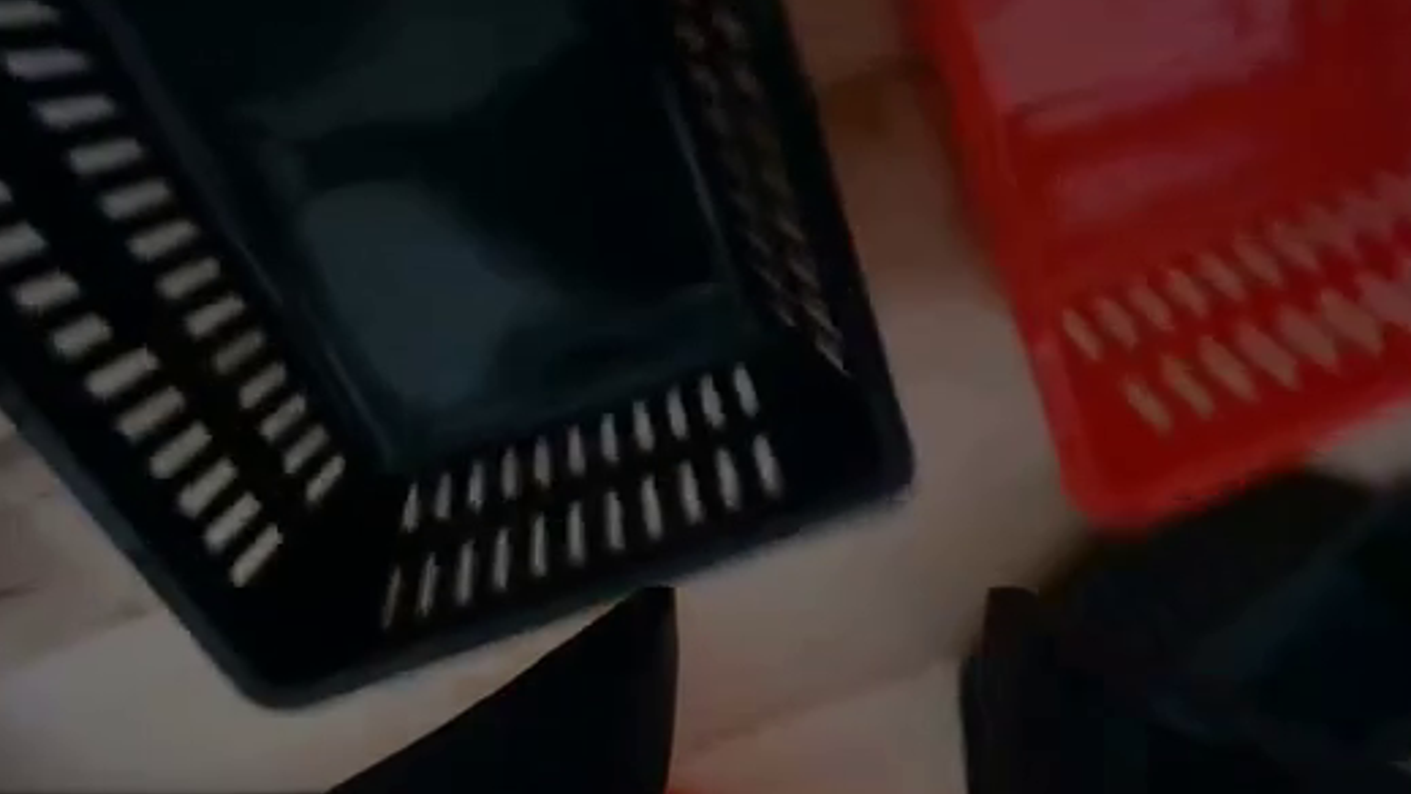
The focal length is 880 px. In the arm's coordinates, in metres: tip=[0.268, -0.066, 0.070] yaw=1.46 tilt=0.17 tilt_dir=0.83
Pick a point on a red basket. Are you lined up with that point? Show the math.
Red basket: pixel (1295, 183)
Spot straight below the gripper: (782, 468)
Error right in the image ≈ 0.111 m
Error up in the image ≈ 0.041 m
Image right, in the arm's axes = (cos(yaw), sin(yaw)) = (cos(1.46), sin(1.46)) = (0.111, 0.994)
Image up, in the arm's axes = (-sin(yaw), cos(yaw)) = (-0.994, 0.111)
Move = error right × image right + error up × image up = 0.111 × (0.111, 0.994) + 0.041 × (-0.994, 0.111) = (-0.028, 0.115) m
New position = tip + move = (0.268, -0.066) + (-0.028, 0.115) = (0.240, 0.049) m
Length of the move = √((-0.028)² + 0.115²) = 0.118 m
Lined up (within 0.02 m)? 0.118 ≥ 0.02, so no
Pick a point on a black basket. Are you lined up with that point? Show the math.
Black basket: pixel (371, 498)
Spot straight below the gripper: (782, 468)
Error right in the image ≈ -0.081 m
Error up in the image ≈ -0.019 m
Image right, in the arm's axes = (cos(yaw), sin(yaw)) = (cos(1.46), sin(1.46)) = (0.111, 0.994)
Image up, in the arm's axes = (-sin(yaw), cos(yaw)) = (-0.994, 0.111)
Move = error right × image right + error up × image up = -0.081 × (0.111, 0.994) + (-0.019) × (-0.994, 0.111) = (0.010, -0.083) m
New position = tip + move = (0.268, -0.066) + (0.010, -0.083) = (0.278, -0.149) m
Length of the move = √(0.010² + (-0.083)²) = 0.084 m
Lined up (within 0.02 m)? 0.084 ≥ 0.02, so no
